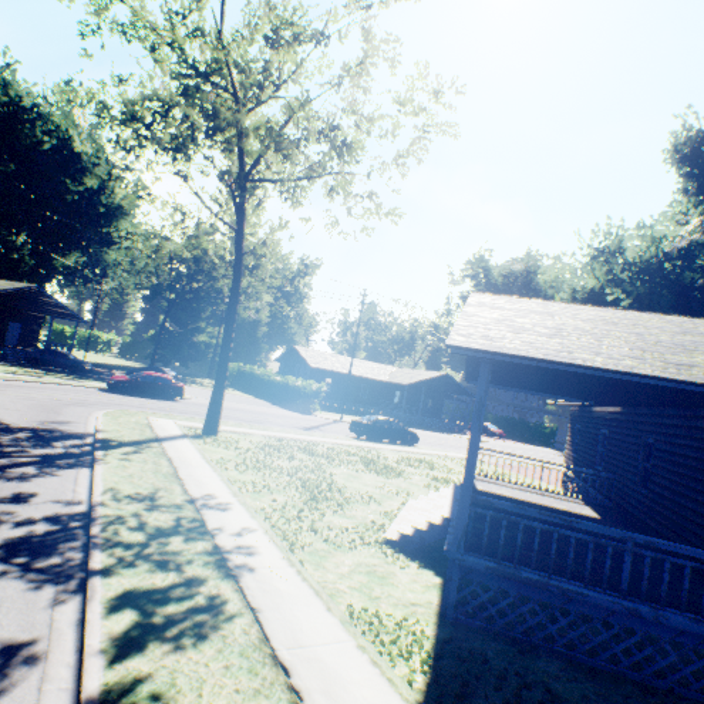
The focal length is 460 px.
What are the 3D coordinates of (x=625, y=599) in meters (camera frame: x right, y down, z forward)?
(4.14, 3.76, 7.09)

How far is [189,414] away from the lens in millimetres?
26238

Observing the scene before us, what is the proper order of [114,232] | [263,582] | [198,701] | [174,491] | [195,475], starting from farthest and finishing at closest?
[114,232], [195,475], [174,491], [263,582], [198,701]

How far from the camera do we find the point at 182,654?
5.33 m

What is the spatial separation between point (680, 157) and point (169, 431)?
29.9 meters

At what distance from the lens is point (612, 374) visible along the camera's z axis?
6.97 m

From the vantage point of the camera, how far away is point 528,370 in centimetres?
965

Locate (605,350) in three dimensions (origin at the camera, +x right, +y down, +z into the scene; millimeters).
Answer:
(4344, -24, 7906)

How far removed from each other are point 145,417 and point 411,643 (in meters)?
18.4

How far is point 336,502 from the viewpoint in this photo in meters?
13.3

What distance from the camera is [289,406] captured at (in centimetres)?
4491

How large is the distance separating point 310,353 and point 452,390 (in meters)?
17.9

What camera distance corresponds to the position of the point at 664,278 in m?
22.4

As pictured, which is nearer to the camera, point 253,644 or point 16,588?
point 253,644

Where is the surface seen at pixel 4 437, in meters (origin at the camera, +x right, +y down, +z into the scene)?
(-10.48, 2.58, 13.60)

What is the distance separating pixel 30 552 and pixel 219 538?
3.09 metres

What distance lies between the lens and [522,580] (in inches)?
289

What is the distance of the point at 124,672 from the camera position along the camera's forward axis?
487 centimetres

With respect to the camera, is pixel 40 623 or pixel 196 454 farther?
pixel 196 454

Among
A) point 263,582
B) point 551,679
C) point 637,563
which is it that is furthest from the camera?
point 637,563

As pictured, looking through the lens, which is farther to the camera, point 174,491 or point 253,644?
point 174,491

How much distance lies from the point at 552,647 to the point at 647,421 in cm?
929

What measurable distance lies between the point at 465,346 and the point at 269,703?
5371 millimetres
